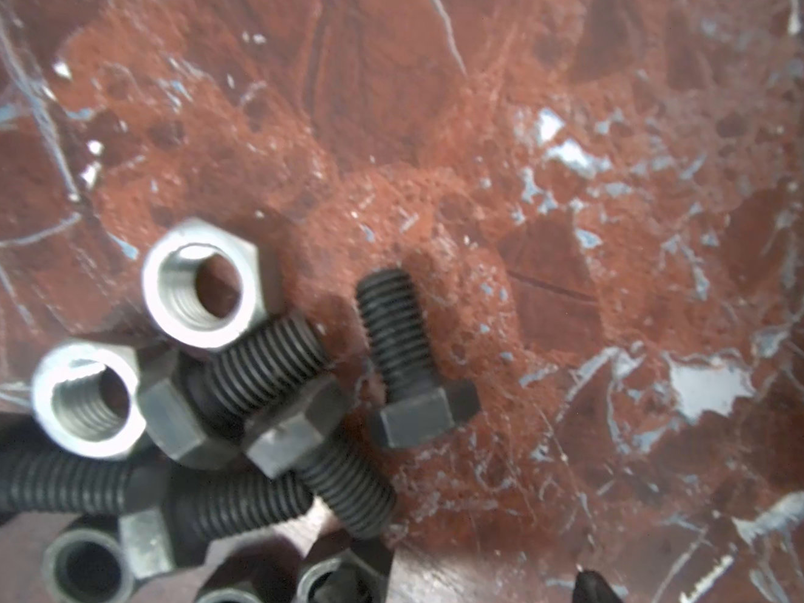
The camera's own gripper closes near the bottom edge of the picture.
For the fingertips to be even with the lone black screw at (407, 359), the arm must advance 0.013 meters.
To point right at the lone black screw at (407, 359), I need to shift 0.010 meters left and 0.049 meters up.
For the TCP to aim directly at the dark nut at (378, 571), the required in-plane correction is 0.019 meters left and 0.002 meters up.
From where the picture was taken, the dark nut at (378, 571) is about 0.096 meters away.
